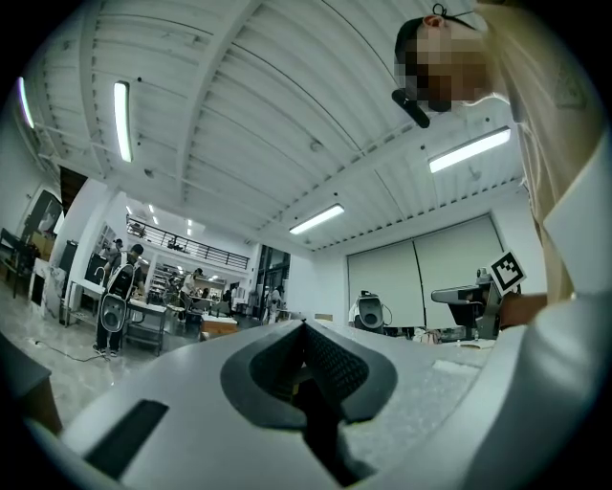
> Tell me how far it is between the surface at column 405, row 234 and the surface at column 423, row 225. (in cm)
41.4 centimeters.
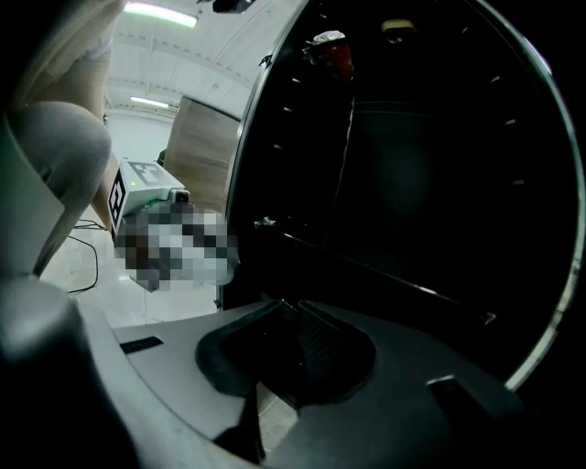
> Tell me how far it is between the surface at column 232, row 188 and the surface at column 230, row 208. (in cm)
2.9 centimeters.
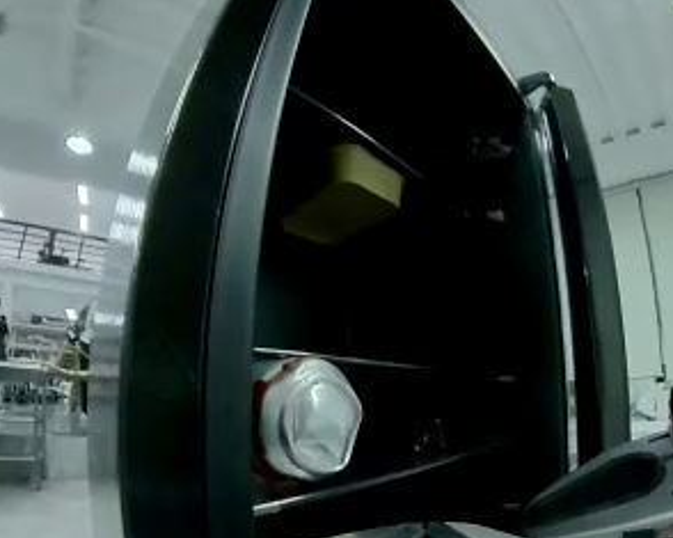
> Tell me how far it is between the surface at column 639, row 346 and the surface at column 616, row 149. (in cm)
184.7 centimeters.
